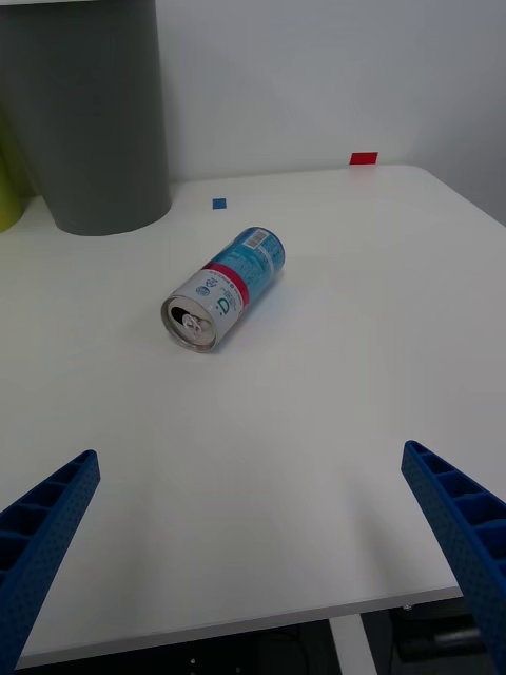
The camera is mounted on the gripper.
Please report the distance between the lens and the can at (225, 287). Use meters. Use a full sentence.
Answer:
Seen from the camera, the can at (225, 287) lies at a depth of 0.327m.
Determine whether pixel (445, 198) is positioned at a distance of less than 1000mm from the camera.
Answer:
yes
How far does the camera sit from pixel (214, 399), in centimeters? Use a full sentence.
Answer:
The distance between the lens and pixel (214, 399) is 29.7cm.
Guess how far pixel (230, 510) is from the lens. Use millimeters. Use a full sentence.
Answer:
The distance between the lens and pixel (230, 510) is 232mm.
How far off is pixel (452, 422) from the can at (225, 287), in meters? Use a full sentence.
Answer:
The direct distance between the can at (225, 287) and pixel (452, 422) works out to 0.189m.
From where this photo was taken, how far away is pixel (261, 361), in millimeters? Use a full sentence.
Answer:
From the lens, pixel (261, 361) is about 326mm away.
